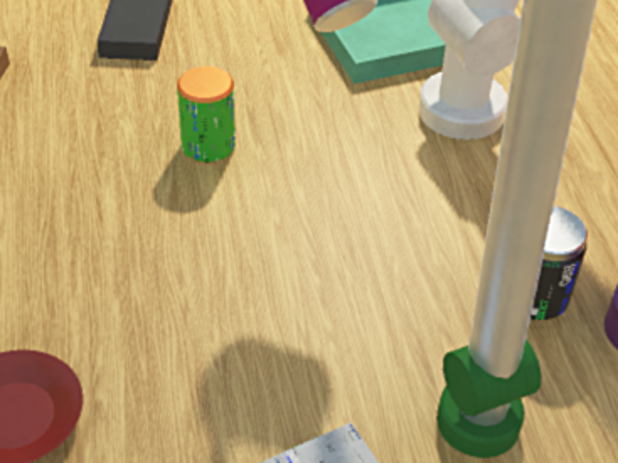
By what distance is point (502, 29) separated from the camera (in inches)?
51.65

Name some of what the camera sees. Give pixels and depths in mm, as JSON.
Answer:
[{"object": "plate", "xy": [10, 408], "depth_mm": 1087}]

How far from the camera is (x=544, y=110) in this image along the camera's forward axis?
0.794 metres

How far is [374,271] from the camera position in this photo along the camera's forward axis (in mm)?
1248

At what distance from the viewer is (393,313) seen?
120.3 cm

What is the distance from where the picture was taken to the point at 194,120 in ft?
4.335

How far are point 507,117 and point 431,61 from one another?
724 millimetres

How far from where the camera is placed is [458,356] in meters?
1.011

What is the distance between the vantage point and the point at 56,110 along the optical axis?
1.444 m

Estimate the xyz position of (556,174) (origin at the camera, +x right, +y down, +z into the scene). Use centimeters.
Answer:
(19.9, -4.6, 84.5)

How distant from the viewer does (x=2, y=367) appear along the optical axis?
1112 millimetres

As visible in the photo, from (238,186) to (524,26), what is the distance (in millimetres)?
639

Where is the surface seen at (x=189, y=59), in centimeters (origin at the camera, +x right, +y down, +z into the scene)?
(-17.8, -25.6, 153.6)
